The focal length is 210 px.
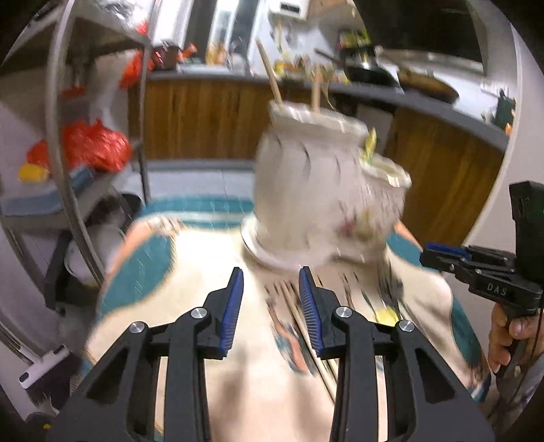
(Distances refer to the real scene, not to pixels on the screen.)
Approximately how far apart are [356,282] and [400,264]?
92 mm

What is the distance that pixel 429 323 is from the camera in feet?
0.55

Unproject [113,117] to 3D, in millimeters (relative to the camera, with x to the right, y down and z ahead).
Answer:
(-971, -654, 904)

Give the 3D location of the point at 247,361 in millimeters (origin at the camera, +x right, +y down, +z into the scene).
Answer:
(-16, 103, 131)

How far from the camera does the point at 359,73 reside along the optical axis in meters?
0.86

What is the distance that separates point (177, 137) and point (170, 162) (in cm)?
20.6

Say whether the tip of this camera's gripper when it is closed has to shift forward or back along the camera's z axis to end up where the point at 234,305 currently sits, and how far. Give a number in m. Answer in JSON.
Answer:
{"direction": "back", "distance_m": 0.040}

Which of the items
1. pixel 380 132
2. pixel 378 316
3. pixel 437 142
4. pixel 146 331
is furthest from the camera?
pixel 380 132

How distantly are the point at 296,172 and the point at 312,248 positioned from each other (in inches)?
3.02

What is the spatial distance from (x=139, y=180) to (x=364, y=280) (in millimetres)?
1624

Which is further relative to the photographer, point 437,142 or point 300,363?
point 437,142

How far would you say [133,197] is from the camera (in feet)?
2.66

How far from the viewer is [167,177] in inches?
55.60

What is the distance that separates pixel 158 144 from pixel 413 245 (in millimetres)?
1637

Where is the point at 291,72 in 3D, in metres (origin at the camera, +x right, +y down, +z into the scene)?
(0.200, -1.380, 1.554)

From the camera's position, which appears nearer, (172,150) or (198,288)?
(198,288)

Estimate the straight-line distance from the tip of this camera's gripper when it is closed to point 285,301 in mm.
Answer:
67

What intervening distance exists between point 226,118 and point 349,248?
1.46 meters

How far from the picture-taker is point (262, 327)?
0.521 feet

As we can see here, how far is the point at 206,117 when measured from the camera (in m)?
1.33

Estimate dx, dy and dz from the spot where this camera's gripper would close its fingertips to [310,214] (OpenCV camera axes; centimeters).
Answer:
(3.2, -4.1, 2.8)

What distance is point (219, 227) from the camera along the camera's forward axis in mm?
247

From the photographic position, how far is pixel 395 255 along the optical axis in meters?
0.27

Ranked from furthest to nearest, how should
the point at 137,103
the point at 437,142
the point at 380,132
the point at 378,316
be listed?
the point at 137,103 → the point at 380,132 → the point at 437,142 → the point at 378,316

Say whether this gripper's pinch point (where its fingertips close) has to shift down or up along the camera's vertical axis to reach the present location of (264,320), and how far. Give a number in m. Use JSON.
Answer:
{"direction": "down", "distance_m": 0.048}

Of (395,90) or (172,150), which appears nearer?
(395,90)

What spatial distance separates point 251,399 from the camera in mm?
106
